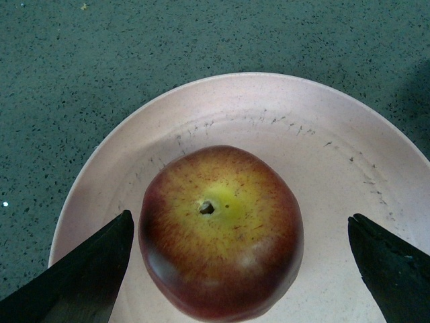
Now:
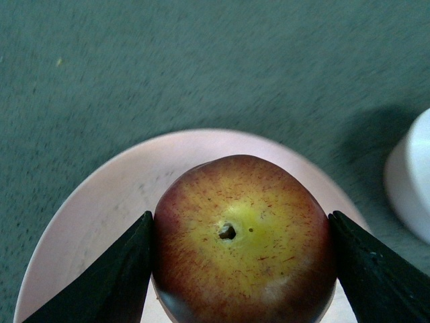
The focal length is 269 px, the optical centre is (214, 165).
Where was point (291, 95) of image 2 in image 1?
[342, 44]
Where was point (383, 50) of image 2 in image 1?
out of view
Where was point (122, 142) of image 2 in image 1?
[155, 92]
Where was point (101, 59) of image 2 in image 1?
[129, 5]
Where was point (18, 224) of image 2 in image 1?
[46, 175]
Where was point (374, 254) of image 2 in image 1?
on the gripper
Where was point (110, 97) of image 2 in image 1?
[141, 45]
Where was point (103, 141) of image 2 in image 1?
[134, 90]
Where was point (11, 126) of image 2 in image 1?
[35, 74]
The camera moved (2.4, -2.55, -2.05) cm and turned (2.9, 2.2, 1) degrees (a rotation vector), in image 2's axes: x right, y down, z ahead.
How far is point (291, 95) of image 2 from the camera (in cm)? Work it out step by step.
Same point in image 1: (342, 44)
Lens distortion: small
Corrected for the turn = (342, 44) rotated by (-2.9, -2.2, -1) degrees = (325, 60)
Parallax in y = 60 - 95 = -35 px
Pixels from centre = 60 - 165 = -105 px
Depth = (focal length * move down - pixels from centre * move ahead) / parallax = (269 * (-2.55) - (-105) * (-2.05)) / (-35) = (-685.95 - 215.25) / (-35) = -901.2 / (-35) = 25.7 cm
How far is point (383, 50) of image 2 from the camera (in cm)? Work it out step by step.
Same point in image 1: out of view, so can't triangulate
Depth: about 28.0 cm
